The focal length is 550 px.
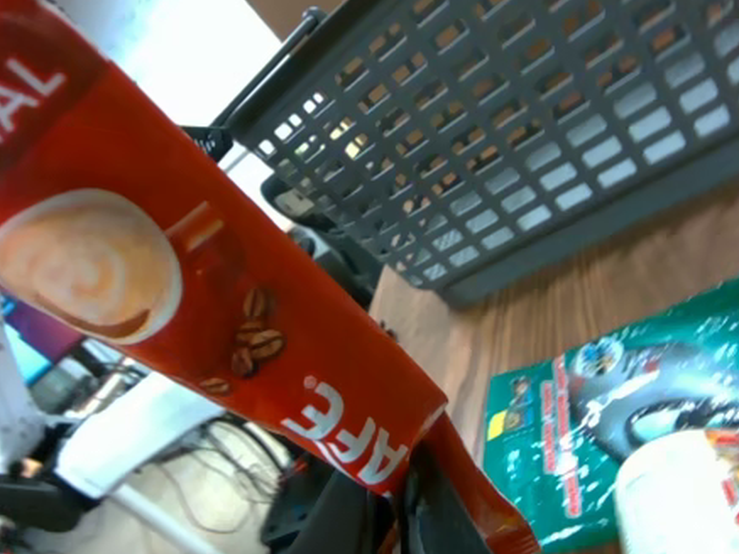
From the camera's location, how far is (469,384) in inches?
17.00

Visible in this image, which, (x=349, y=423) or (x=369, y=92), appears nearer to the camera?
(x=349, y=423)

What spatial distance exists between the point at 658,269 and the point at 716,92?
0.122 m

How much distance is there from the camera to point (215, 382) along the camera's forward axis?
2.50 inches

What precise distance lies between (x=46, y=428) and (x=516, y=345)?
1.500 feet

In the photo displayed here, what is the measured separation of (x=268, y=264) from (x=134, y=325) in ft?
0.051

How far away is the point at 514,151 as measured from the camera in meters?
0.405

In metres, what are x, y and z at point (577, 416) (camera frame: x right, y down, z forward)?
(0.116, 0.078, 0.303)

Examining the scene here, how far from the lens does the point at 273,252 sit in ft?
0.212

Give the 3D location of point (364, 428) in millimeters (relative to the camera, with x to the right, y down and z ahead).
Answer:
(-1, 20, 73)

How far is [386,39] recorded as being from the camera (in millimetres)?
371

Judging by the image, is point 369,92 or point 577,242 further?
point 577,242

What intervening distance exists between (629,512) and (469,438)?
0.625 feet

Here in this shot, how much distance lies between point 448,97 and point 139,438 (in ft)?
1.225

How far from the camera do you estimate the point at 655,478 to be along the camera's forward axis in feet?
0.633

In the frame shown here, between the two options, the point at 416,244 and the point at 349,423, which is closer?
the point at 349,423

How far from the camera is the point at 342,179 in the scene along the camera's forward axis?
45.5cm

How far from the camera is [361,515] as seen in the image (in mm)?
68

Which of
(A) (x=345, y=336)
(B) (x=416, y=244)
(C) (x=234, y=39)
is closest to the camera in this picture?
(A) (x=345, y=336)

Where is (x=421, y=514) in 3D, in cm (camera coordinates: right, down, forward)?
(0.6, 2.9, 6.7)

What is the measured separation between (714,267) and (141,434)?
451 millimetres

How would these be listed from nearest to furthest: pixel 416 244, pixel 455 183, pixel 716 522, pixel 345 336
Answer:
1. pixel 345 336
2. pixel 716 522
3. pixel 455 183
4. pixel 416 244

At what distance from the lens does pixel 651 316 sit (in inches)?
12.57
